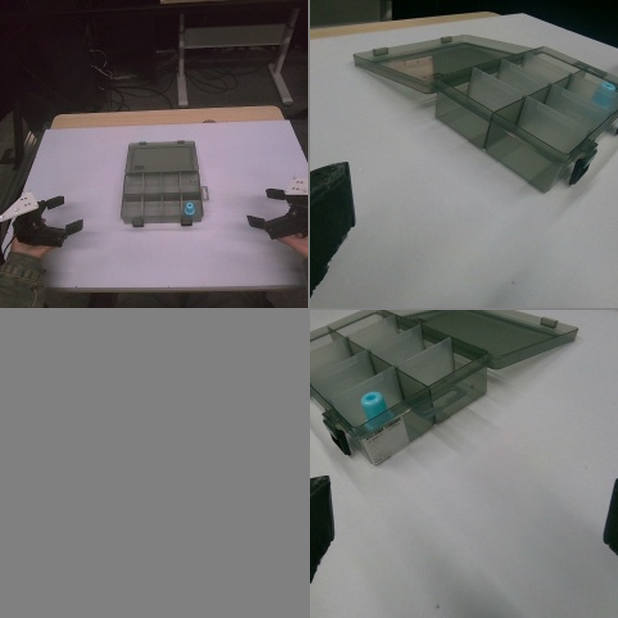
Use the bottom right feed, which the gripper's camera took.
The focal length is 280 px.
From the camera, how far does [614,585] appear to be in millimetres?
148

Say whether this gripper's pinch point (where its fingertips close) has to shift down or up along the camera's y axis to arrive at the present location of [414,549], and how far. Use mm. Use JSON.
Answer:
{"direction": "down", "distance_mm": 43}

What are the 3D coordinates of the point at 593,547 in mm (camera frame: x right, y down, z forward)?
(72, 47, 162)

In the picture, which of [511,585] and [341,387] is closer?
[511,585]

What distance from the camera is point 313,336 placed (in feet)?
0.976

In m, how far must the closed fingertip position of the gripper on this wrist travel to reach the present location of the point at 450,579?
0.070

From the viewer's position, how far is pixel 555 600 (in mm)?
145

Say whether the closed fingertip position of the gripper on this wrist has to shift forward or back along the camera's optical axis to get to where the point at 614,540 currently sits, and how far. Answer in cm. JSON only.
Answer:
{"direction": "back", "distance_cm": 2.8}

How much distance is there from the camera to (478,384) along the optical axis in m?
0.247

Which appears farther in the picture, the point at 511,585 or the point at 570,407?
the point at 570,407

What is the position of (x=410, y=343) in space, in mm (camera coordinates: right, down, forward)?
(-56, -125, 285)

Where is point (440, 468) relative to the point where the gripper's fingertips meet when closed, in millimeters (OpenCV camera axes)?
(-17, -5, 96)

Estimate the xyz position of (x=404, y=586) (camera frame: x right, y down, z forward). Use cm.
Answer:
(-3.4, 6.9, 15.3)

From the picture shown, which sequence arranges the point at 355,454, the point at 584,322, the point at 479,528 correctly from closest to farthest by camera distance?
the point at 479,528 → the point at 355,454 → the point at 584,322

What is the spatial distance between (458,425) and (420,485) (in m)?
0.068

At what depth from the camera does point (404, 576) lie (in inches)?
6.16

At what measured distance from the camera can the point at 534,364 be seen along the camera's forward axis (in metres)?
0.290

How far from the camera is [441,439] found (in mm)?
229

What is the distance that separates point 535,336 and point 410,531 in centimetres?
26.4

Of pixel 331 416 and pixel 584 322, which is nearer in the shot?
pixel 331 416

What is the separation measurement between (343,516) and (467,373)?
143 mm

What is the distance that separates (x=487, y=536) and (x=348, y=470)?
12.0 centimetres

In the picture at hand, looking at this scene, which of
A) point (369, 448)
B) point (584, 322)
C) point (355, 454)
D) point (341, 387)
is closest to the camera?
point (369, 448)

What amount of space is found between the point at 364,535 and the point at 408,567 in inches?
1.50

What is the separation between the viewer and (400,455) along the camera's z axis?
220 millimetres

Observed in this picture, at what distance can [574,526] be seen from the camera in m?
0.172

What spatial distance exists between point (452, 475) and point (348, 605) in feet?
0.347
